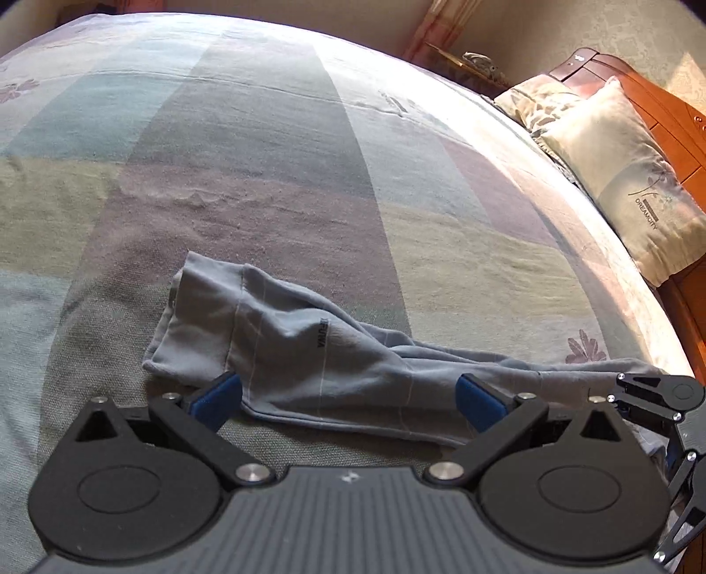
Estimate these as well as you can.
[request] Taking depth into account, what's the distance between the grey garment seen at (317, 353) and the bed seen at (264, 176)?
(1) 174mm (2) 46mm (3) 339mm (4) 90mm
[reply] (1) 174mm
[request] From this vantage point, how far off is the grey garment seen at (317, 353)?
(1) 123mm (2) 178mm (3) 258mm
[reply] (2) 178mm
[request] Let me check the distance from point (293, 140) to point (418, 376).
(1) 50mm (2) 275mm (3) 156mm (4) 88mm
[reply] (2) 275mm
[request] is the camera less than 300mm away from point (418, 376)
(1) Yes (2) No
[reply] (1) Yes
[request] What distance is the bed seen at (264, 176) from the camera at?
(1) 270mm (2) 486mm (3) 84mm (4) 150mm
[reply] (1) 270mm
